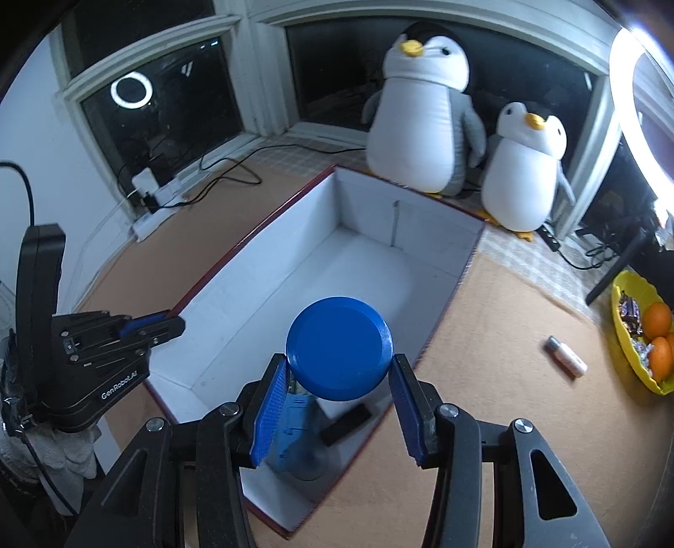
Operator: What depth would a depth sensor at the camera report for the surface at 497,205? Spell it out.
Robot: Thirty-two centimetres.
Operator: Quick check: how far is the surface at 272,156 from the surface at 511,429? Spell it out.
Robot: Sixty-two centimetres.
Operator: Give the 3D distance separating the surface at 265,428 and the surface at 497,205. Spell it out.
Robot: Forty centimetres.
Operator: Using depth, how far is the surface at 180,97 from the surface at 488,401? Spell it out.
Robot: Seventy-seven centimetres.
